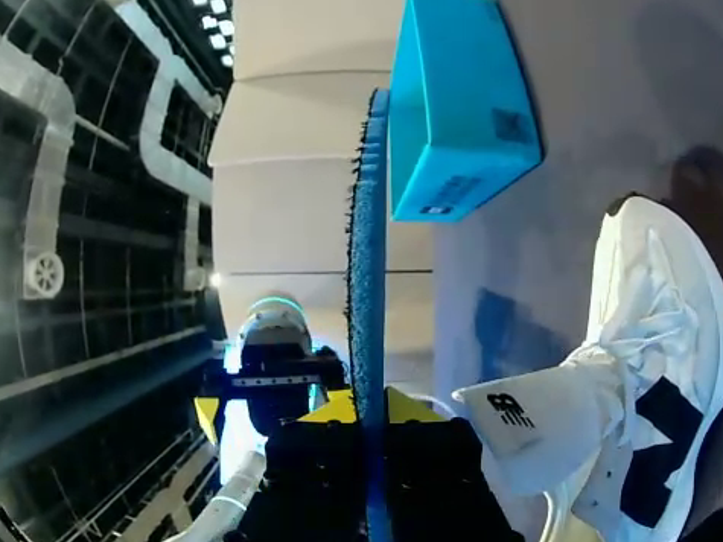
<question>What distance is the white shoe at pixel (635, 370) from the camera at (inches)? Number only.</question>
<answer>4.5</answer>
<question>what is distance of point (248, 160) to the camera
(Unit: inches) Number only.</question>
<answer>67.6</answer>
<question>With point (571, 63) as zero, what's the depth of point (224, 215) (inches)? Number only.</question>
<answer>63.0</answer>
<question>what's the gap in depth from point (224, 119) to point (156, 212)
(Unit: inches) Number only.</question>
<answer>129.9</answer>
<question>Is point (512, 133) nearer to the camera than point (501, 251), or the other way round?</question>
<answer>point (512, 133)</answer>
<question>Based on this photo, what's the distance between the white shoe at pixel (635, 370) and point (501, 251) (inches)? Number only.</question>
<answer>13.9</answer>
